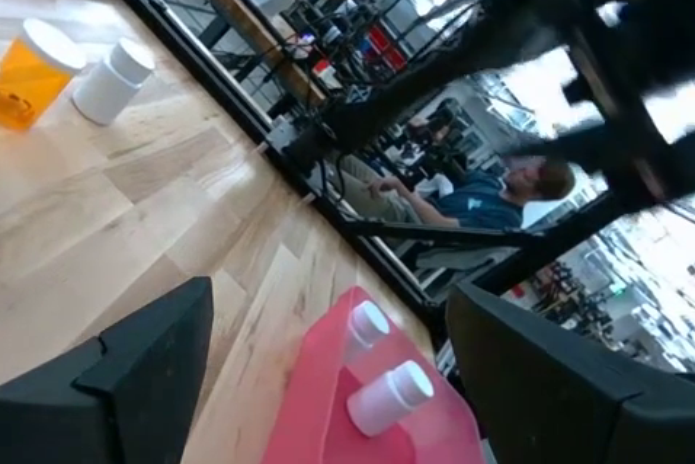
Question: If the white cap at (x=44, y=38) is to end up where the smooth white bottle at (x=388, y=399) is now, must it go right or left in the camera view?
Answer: Right.

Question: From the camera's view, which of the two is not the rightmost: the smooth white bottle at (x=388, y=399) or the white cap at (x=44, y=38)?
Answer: The white cap.

